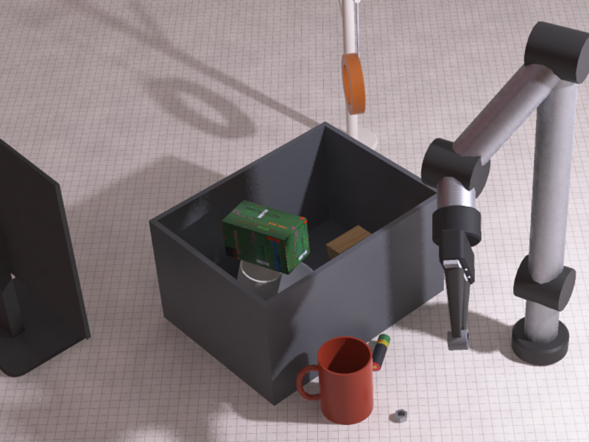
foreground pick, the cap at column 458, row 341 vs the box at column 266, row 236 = cap
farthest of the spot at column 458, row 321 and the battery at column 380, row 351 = battery at column 380, row 351
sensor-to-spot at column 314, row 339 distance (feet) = 7.4
